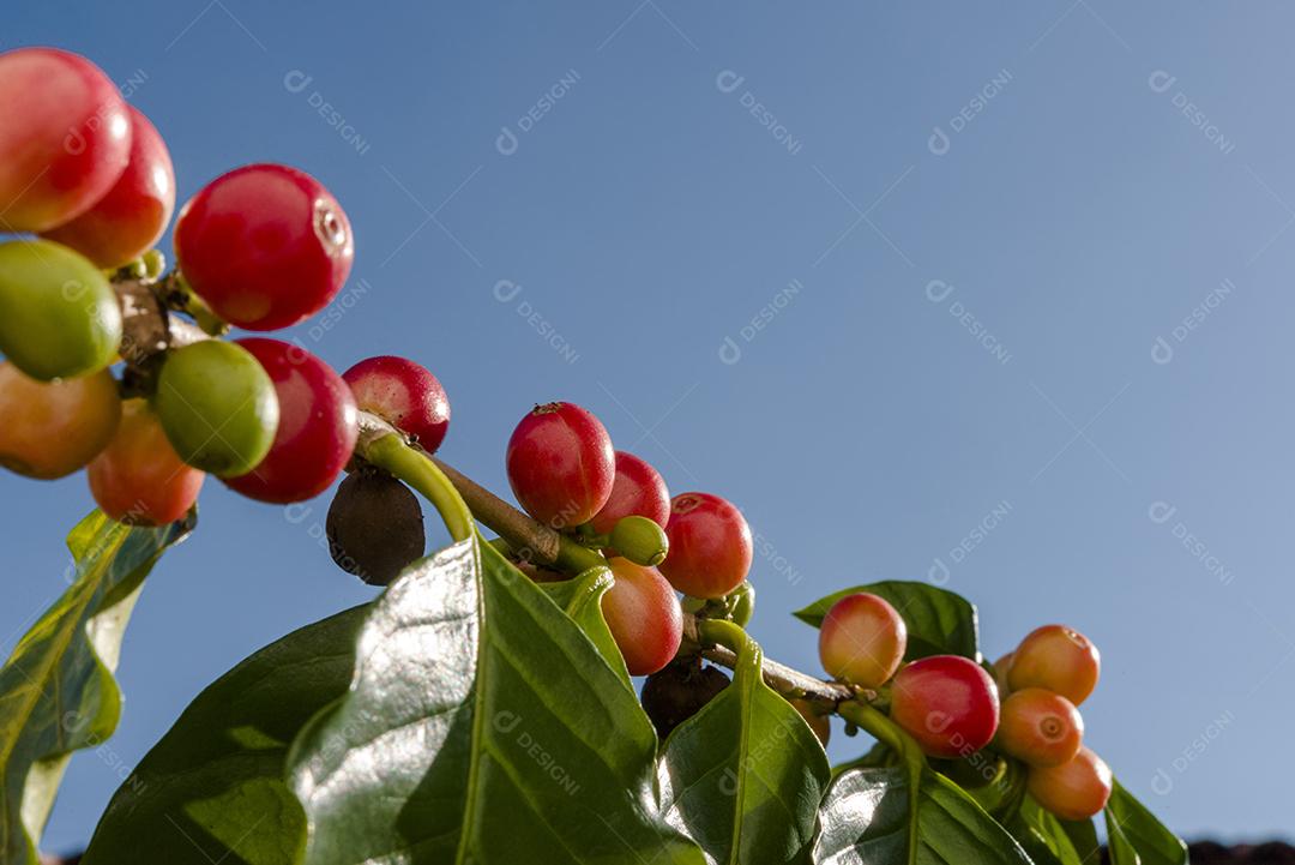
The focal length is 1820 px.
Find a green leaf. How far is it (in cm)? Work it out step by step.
Location: (920, 617)
Endpoints: (797, 611), (977, 631)
Size in the image = sqrt((977 - 797)**2 + (631 - 611)**2) = 181 px
True size ~ 2.9 cm
Distance from the camera = focal length * true size / size in the image = 1820 * 2.9 / 181 = 29.2 cm
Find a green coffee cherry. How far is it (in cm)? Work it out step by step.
Location: (216, 407)
Endpoints: (188, 346), (247, 472)
Size in the image = sqrt((247 - 188)**2 + (472 - 346)**2) = 139 px
True size ~ 1.1 cm
Distance from the camera = focal length * true size / size in the image = 1820 * 1.1 / 139 = 14.4 cm
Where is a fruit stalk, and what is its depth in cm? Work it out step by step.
Location: (481, 503)
Endpoints: (113, 284), (838, 704)
Size in the image = sqrt((838 - 113)**2 + (704 - 284)**2) = 838 px
True size ~ 8.7 cm
Distance from the camera = focal length * true size / size in the image = 1820 * 8.7 / 838 = 18.9 cm
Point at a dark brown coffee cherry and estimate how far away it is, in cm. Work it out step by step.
Location: (374, 526)
Endpoints: (367, 468), (383, 584)
Size in the image = sqrt((383 - 367)**2 + (584 - 468)**2) = 117 px
True size ~ 1.2 cm
Distance from the camera = focal length * true size / size in the image = 1820 * 1.2 / 117 = 18.7 cm
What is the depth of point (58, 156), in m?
0.146
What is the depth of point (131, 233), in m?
0.154
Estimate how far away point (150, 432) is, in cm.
15.4
